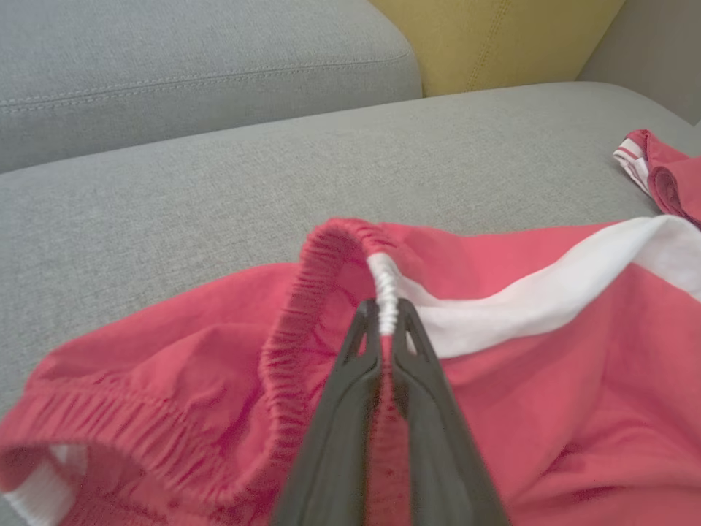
**Question:** Can you tell how far the point at (53, 480) is from the camera?
1. 11.2 centimeters
2. 18.1 centimeters
**Answer:** 1

**Question:** What distance separates the point at (166, 103) from the camera?
1. 74.9 centimeters
2. 36.8 centimeters
3. 18.1 centimeters
**Answer:** 2

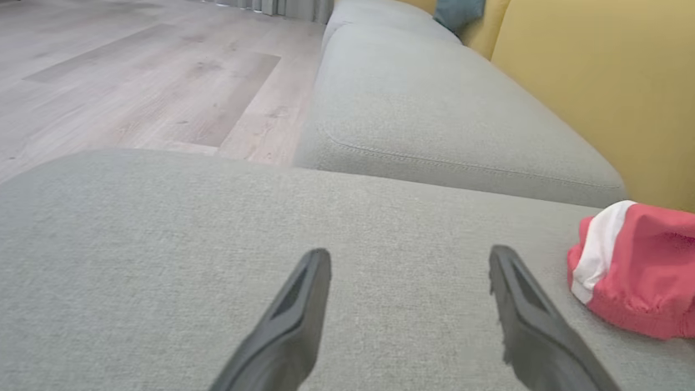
**Question:** Can you tell how far the point at (499, 112) is from the camera?
1. 72.3 centimeters
2. 42.1 centimeters
3. 24.5 centimeters
**Answer:** 1

**Question:** What distance separates the point at (42, 363) from the camera?
1. 11.8 centimeters
2. 20.6 centimeters
3. 6.7 centimeters
**Answer:** 2

